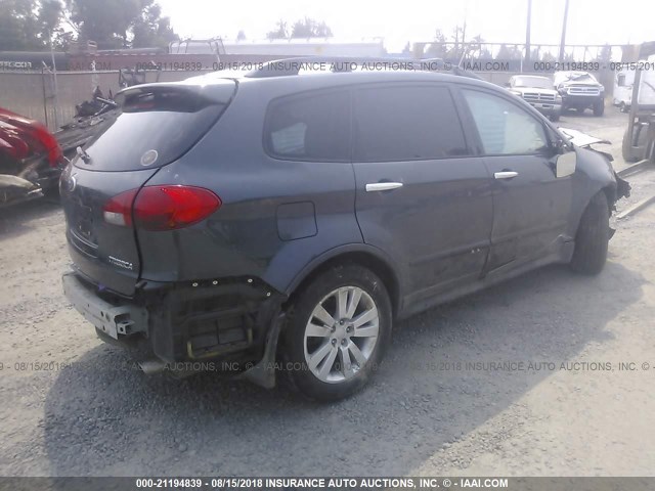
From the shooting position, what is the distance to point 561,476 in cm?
284

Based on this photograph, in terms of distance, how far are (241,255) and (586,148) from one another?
12.7ft

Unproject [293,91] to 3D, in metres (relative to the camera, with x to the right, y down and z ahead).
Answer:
(-0.18, -0.83, 3.26)

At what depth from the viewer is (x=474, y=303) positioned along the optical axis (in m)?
4.89

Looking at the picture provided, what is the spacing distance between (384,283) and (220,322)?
1.12 m

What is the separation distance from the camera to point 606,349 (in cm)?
409

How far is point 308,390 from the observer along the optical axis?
328cm

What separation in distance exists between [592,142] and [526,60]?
3215cm

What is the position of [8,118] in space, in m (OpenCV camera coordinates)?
(-4.17, -1.67, 7.93)

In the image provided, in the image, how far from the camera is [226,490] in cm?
274

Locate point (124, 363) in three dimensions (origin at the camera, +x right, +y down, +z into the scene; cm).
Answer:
(-128, 75, 383)

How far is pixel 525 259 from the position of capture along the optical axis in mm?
4680

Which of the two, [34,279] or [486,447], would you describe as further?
[34,279]

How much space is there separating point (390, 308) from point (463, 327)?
1.05 m

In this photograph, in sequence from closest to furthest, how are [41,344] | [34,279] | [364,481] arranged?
[364,481] → [41,344] → [34,279]

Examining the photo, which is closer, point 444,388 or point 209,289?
point 209,289

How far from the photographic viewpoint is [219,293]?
289 centimetres

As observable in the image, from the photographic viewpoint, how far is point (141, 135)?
316 cm

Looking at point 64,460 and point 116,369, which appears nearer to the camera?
point 64,460

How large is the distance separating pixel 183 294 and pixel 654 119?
1185 cm

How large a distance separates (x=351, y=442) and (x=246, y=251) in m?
1.11

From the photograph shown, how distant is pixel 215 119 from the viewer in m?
3.01

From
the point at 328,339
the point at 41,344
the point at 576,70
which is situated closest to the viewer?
the point at 328,339
